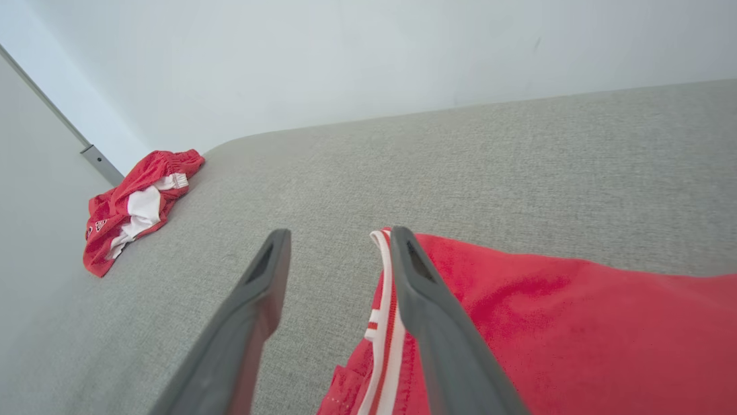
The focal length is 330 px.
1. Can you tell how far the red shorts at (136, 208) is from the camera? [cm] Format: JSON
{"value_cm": 38.5}
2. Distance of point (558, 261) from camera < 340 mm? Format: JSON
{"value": true}
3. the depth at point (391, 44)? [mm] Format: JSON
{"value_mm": 534}
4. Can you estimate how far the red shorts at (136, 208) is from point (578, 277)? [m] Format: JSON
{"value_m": 0.446}
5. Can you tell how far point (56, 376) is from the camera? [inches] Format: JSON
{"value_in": 10.9}
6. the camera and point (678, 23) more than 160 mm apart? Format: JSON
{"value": true}
